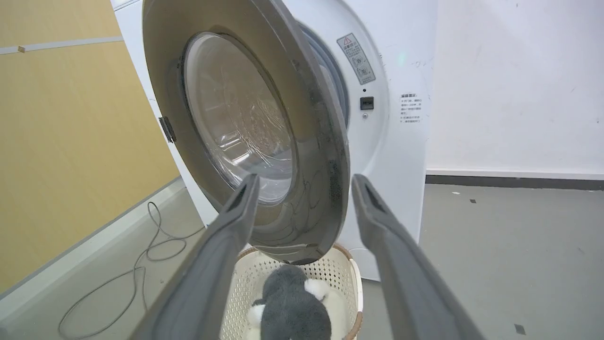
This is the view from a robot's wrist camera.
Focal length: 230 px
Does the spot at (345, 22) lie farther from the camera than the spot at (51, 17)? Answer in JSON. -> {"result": false}
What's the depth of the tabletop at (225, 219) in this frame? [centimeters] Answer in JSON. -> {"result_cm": null}
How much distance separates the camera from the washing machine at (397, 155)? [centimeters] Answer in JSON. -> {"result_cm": 40.2}
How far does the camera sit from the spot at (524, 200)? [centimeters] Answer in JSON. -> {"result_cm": 76.9}
